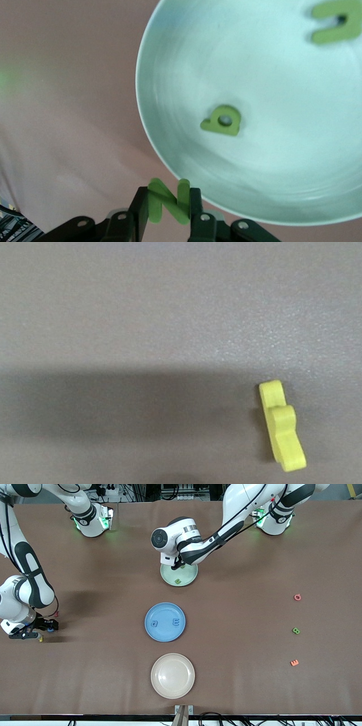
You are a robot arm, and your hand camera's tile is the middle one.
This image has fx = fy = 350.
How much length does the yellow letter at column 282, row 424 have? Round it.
Roughly 4cm.
